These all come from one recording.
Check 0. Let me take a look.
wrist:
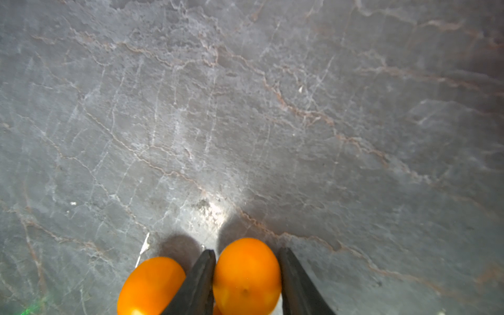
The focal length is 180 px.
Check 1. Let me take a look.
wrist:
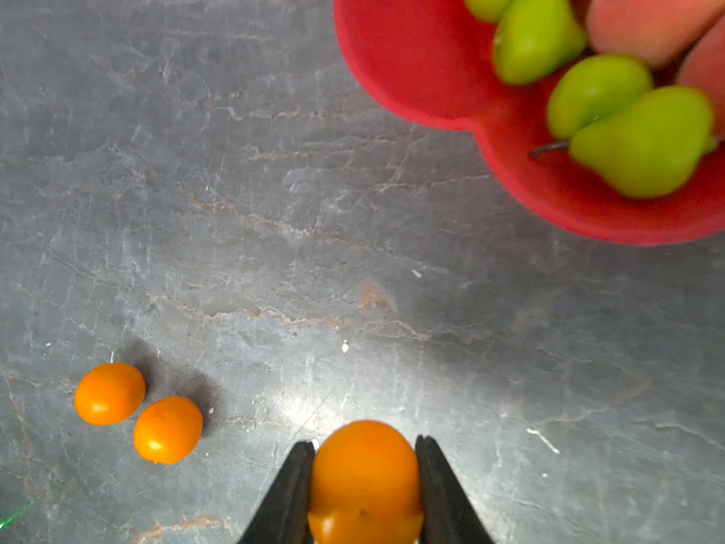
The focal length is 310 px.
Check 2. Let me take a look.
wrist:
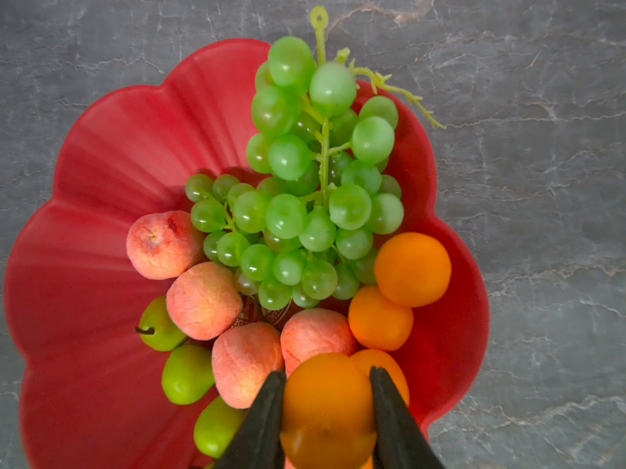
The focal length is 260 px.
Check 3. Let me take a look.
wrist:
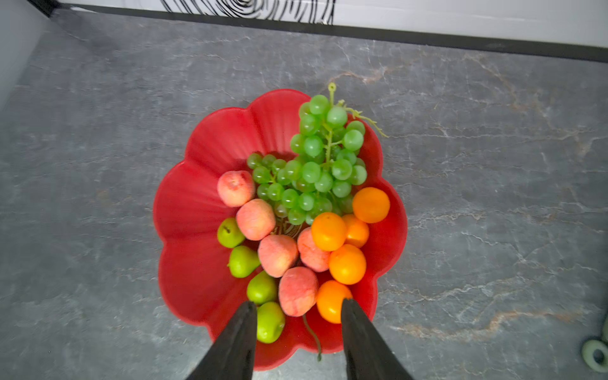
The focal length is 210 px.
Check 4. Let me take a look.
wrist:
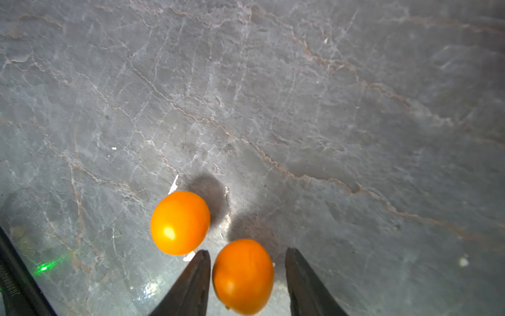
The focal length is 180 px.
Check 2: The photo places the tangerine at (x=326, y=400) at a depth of 77 mm.
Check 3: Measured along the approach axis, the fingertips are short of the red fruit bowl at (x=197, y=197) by 159 mm.
